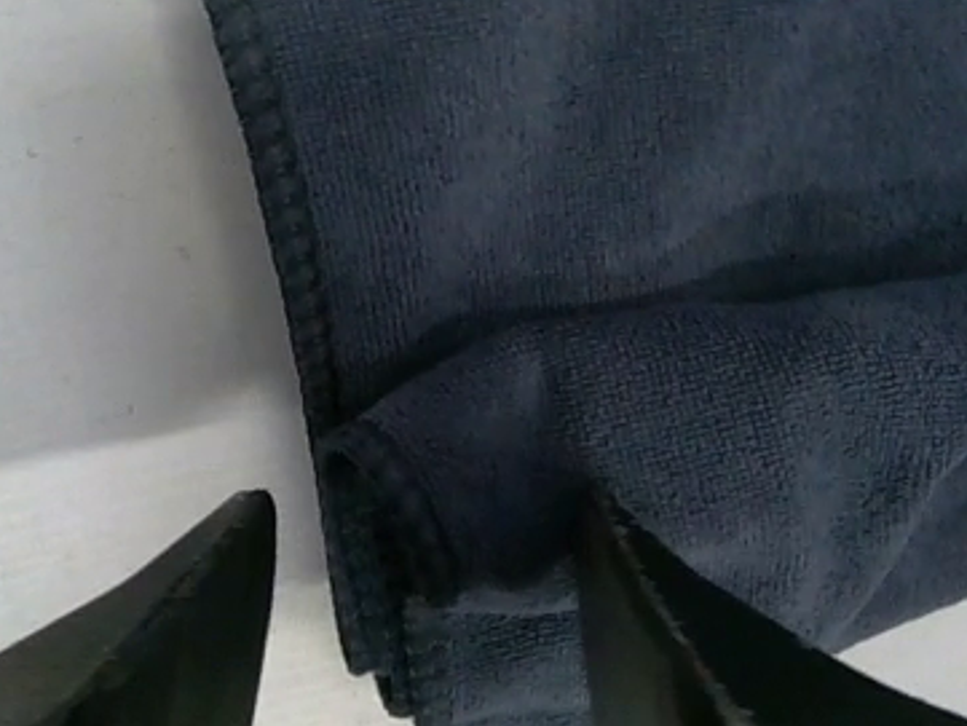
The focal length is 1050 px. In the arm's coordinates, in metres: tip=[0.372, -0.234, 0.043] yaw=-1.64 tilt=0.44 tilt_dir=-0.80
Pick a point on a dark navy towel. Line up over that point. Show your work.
Dark navy towel: at (692, 30)
Spot straight below the gripper: (428, 499)
Gap right in the image ≈ 0.045 m
Gap up in the image ≈ 0.058 m
Image right, in the arm's axes = (cos(yaw), sin(yaw)) = (cos(-1.64), sin(-1.64)) = (-0.069, -0.998)
Image up, in the arm's axes = (-sin(yaw), cos(yaw)) = (0.998, -0.069)
Move = gap right × image right + gap up × image up = 0.045 × (-0.069, -0.998) + 0.058 × (0.998, -0.069) = (0.055, -0.049) m
New position = tip + move = (0.372, -0.234) + (0.055, -0.049) = (0.427, -0.283) m
Distance to move = √(0.055² + (-0.049)²) = 0.074 m
Lined up before moving (within 0.02 m)? 0.074 ≥ 0.02, so no
